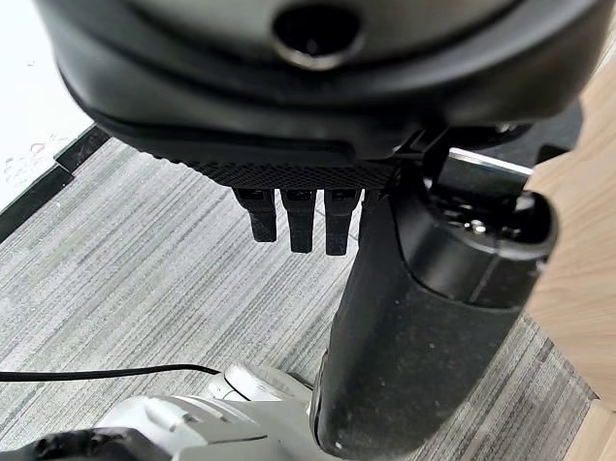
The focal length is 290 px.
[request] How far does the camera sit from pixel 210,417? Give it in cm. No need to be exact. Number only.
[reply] 13
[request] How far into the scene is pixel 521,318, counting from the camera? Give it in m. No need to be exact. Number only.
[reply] 0.46
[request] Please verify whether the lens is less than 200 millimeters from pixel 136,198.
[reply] no
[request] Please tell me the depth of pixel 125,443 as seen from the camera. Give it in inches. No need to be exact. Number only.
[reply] 3
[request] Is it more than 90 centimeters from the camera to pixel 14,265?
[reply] no
